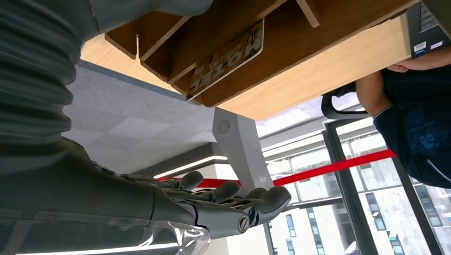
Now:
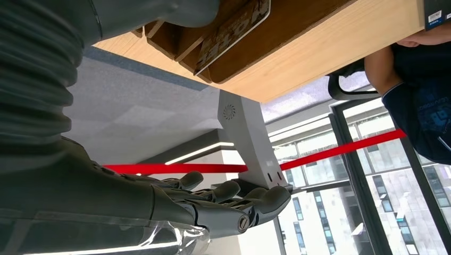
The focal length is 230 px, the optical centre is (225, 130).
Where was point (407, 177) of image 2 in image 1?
[399, 195]
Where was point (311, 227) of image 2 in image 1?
[304, 244]
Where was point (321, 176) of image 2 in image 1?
[314, 192]
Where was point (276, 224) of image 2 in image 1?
[269, 241]
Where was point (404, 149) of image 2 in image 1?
[395, 168]
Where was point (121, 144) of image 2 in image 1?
[113, 155]
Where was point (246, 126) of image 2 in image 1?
[240, 141]
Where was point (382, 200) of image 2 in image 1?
[374, 217]
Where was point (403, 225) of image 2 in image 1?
[396, 244]
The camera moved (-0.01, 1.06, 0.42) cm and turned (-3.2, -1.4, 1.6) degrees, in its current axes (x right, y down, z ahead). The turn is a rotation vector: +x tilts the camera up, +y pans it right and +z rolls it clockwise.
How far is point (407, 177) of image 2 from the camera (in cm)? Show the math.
In image 1: (399, 195)
Lens distortion: small
Corrected for the turn = (399, 195) rotated by (3.2, 1.4, -1.6) degrees = (407, 177)
Shift in x = 407 - 407 = 0 px, too small to triangulate
Depth ~ 350.0 cm
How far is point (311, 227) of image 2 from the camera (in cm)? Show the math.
In image 1: (304, 244)
Lens distortion: small
Corrected for the turn = (304, 244) rotated by (3.2, 1.4, -1.6) degrees = (311, 227)
Shift in x = 311 - 311 = 0 px, too small to triangulate
Depth ~ 432.3 cm
